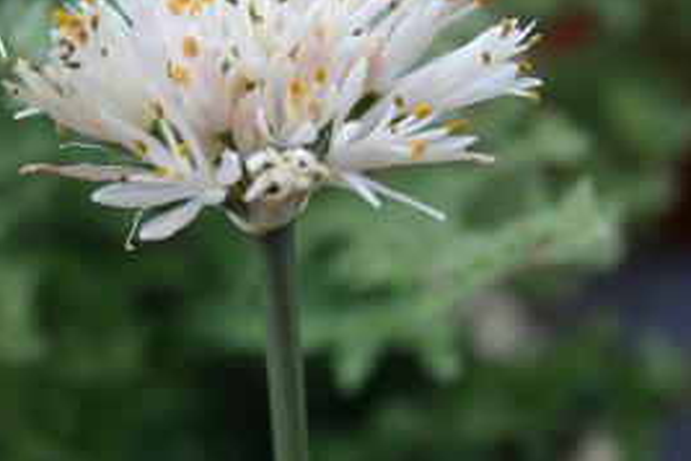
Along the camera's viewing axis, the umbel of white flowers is 250 millimeters out.
